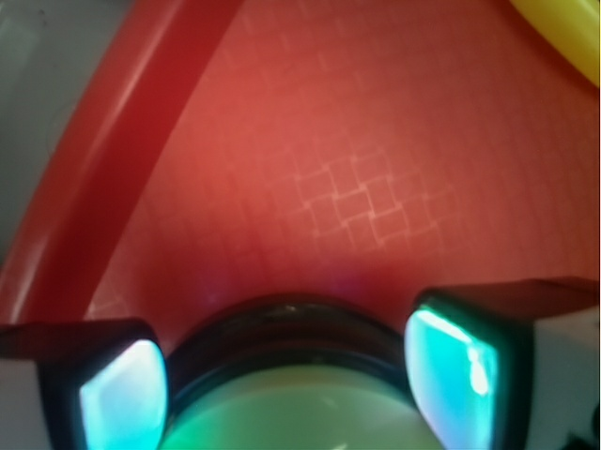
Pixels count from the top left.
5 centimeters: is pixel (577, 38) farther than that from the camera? yes
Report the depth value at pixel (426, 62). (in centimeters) It's roughly 9.1 centimeters from the lens.
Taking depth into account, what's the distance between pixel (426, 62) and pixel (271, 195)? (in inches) It comes to 2.5 inches.
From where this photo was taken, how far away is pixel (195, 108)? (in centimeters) That's 8.8 centimeters.
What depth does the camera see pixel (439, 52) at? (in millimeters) Close to 91 millimeters.
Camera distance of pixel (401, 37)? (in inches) I'd estimate 3.6 inches.
